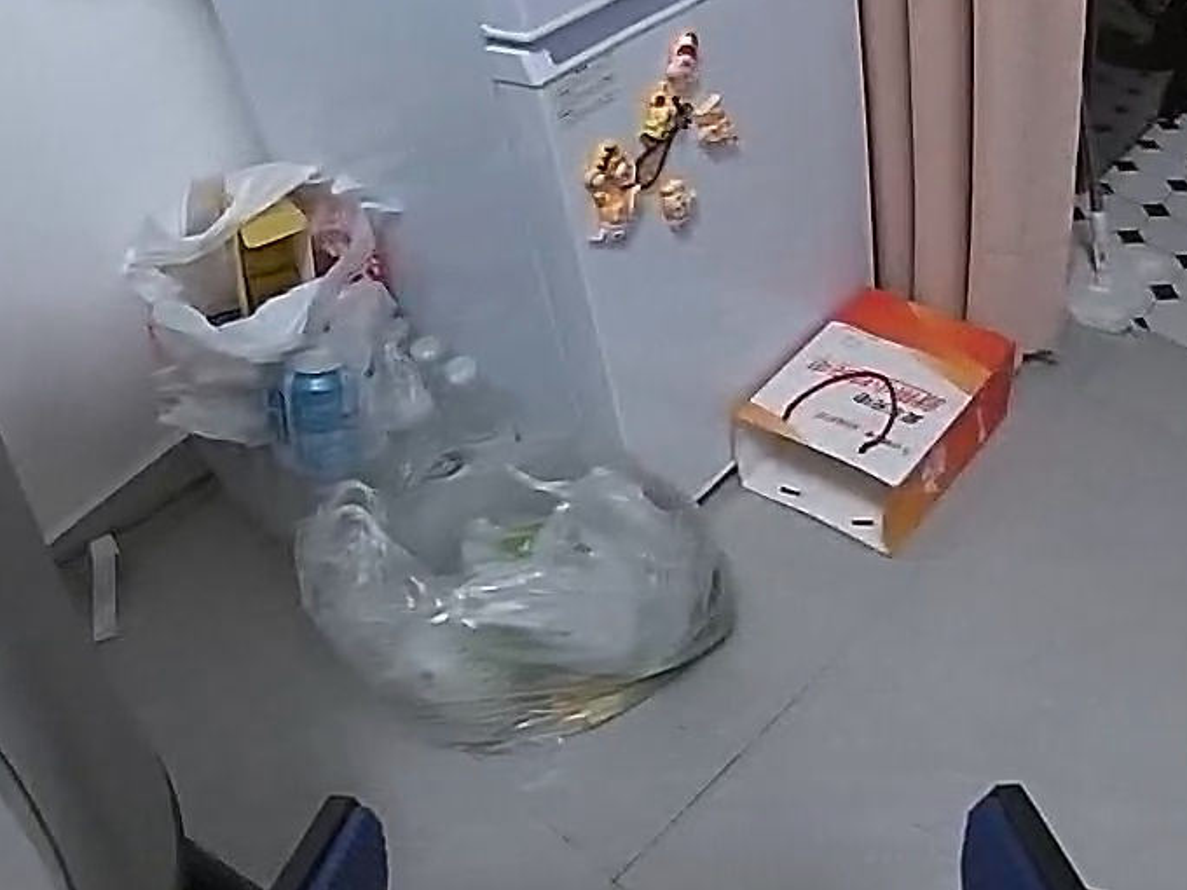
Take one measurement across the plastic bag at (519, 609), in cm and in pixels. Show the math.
Physical span ≈ 26.4 cm
Edge pixels: (489, 460), (544, 734)
Span in pixels = √((544 − 489)² + (734 − 460)²) = 279 px
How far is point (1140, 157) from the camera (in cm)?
160.3
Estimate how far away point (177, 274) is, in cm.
103.9
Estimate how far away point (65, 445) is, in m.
1.19
